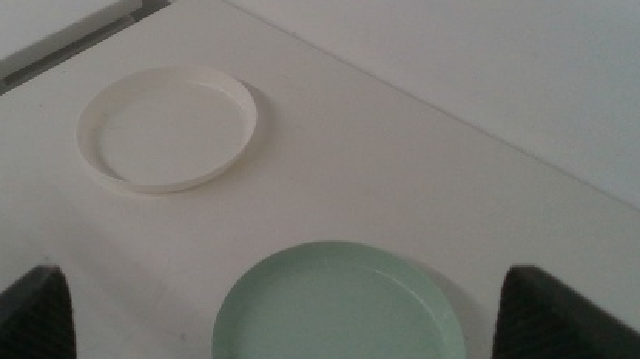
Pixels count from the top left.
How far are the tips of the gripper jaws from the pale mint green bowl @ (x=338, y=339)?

I estimate 17.1in.

